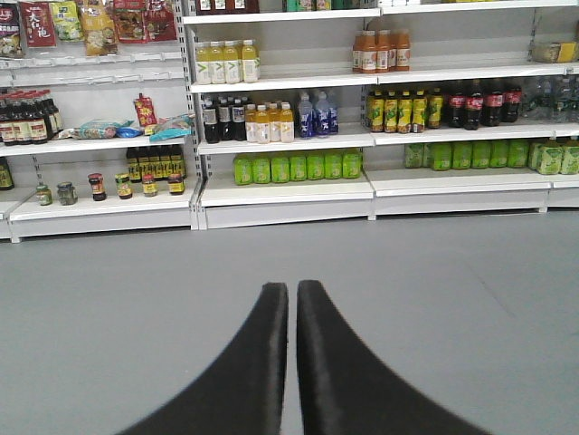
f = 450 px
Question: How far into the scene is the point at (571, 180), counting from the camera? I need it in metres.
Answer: The point at (571, 180) sits about 2.27 m away.

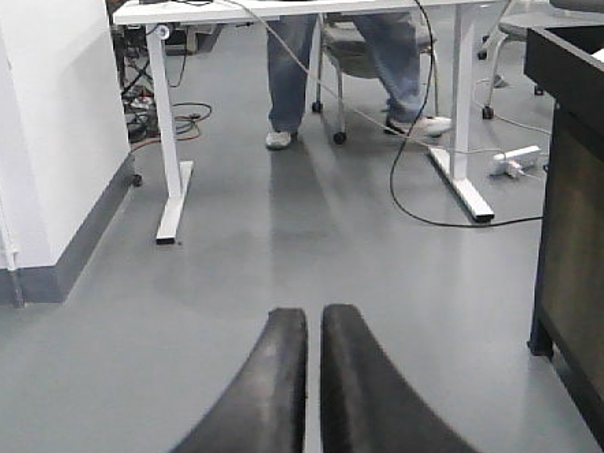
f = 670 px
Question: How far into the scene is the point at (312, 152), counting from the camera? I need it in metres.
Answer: The point at (312, 152) sits about 2.92 m away.

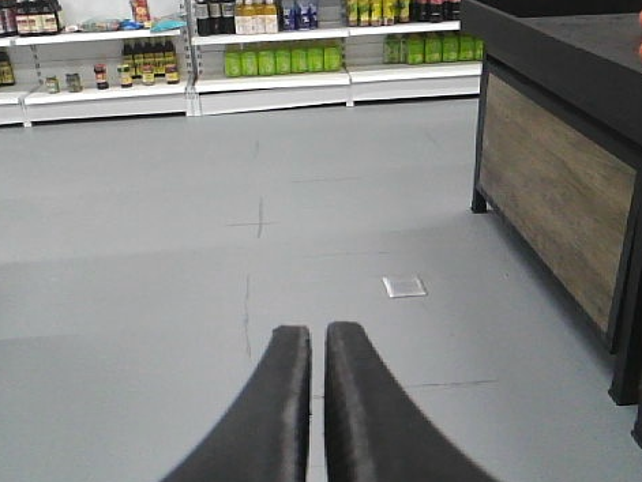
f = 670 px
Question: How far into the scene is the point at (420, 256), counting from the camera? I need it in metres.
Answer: The point at (420, 256) sits about 2.21 m away.

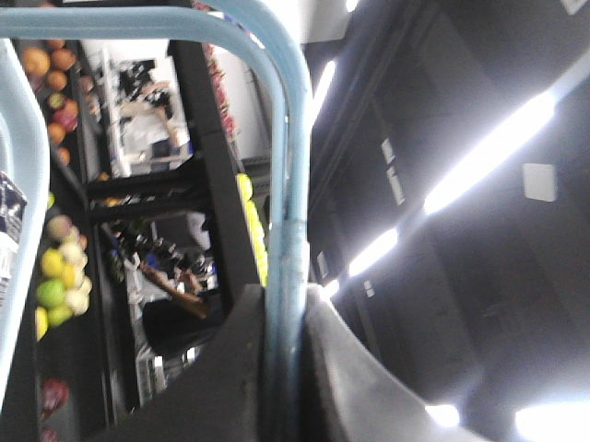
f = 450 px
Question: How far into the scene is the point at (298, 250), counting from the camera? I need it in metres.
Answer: The point at (298, 250) sits about 0.11 m away.

